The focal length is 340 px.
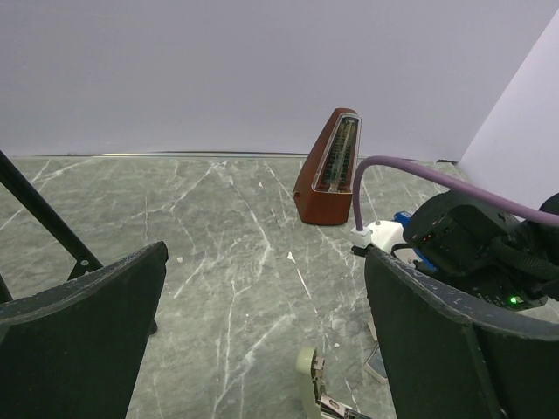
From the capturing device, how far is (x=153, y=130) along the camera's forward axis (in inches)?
27.66

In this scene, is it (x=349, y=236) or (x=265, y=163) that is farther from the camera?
(x=265, y=163)

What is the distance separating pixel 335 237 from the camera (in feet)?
2.06

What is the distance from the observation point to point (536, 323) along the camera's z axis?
68 mm

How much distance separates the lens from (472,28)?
73.3 centimetres

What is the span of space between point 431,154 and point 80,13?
87.3cm

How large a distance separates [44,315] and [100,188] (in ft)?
1.93

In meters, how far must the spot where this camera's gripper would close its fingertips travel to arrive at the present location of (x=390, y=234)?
0.26

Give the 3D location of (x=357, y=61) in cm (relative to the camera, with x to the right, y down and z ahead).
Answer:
(16.8, -31.7, 71.9)

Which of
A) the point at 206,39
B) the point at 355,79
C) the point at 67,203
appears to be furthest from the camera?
the point at 355,79

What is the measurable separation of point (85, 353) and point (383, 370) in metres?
0.43

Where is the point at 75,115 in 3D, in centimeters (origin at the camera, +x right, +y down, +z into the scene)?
(-38.3, -18.2, 64.0)

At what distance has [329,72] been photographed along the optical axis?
2.364 feet

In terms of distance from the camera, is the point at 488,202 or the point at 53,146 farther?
the point at 53,146

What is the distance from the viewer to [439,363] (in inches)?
3.06

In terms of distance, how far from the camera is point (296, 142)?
82.1 centimetres

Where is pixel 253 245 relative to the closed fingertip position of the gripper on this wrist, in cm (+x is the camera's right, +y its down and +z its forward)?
(-3.5, 3.9, 42.1)

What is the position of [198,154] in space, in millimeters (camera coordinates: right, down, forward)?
(-174, -126, 746)

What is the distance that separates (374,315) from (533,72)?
94.9 centimetres

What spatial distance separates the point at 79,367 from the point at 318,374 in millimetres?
290

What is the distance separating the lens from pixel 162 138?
72.0 cm

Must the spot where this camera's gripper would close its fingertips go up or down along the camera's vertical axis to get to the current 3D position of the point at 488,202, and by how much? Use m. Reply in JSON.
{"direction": "up", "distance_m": 0.025}

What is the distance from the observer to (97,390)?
95mm

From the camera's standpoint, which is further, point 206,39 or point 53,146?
point 53,146

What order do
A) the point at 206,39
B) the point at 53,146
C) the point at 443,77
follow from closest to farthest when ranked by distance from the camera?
the point at 206,39 → the point at 53,146 → the point at 443,77

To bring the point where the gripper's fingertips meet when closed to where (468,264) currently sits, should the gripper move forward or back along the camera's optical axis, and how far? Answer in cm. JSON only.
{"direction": "forward", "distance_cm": 13.1}

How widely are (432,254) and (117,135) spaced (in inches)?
25.02
